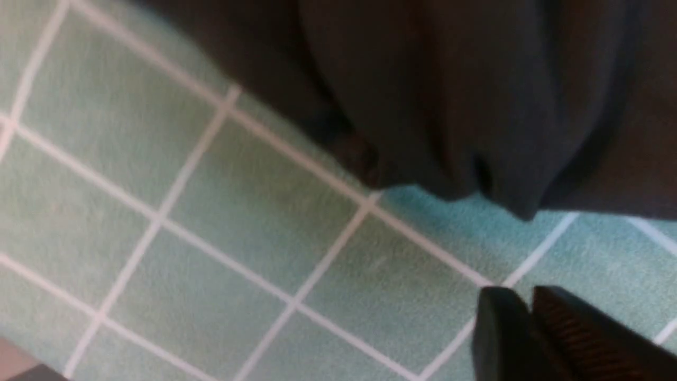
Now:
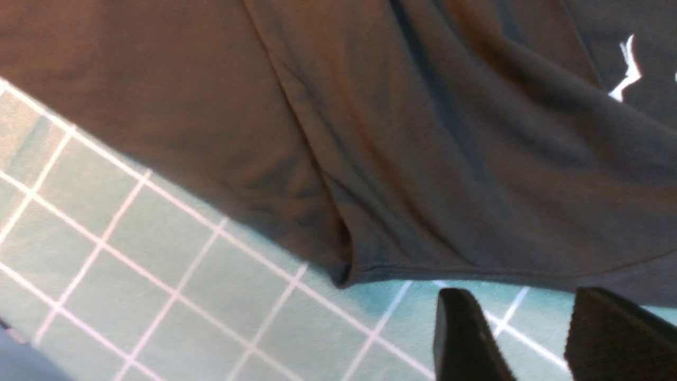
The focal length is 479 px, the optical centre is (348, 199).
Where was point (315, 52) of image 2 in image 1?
out of view
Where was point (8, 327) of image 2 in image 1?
out of view
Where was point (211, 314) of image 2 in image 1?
[87, 155]
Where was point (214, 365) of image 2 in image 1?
[103, 236]
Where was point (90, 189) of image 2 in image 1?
out of view
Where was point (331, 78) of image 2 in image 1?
out of view
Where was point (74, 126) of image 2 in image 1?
out of view
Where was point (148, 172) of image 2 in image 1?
out of view
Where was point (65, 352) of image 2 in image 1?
out of view
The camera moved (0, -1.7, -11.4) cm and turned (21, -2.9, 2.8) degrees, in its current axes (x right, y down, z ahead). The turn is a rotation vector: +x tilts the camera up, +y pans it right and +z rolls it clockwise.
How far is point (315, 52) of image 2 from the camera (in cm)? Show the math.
Same point in image 1: out of view, so can't triangulate
Depth ≈ 26.2 cm
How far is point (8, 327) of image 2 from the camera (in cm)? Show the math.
Same point in image 1: out of view, so can't triangulate
Depth ≈ 27.4 cm
